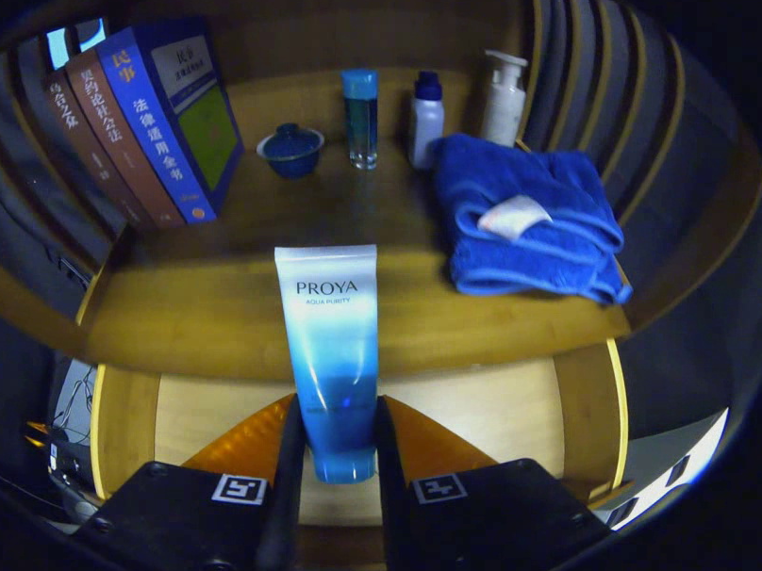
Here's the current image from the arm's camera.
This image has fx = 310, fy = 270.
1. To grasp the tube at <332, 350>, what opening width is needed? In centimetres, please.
Probably around 3.2 cm.
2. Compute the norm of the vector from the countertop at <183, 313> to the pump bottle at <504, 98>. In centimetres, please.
Somewhere around 41.6 cm.
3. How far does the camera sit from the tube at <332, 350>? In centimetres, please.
Roughly 11.0 cm from the viewpoint.
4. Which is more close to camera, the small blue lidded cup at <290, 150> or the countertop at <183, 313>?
The countertop is closer to the camera.
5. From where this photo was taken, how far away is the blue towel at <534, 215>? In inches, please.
Maybe 7.2 in.
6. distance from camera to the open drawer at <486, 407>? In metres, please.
Close to 0.280 m.
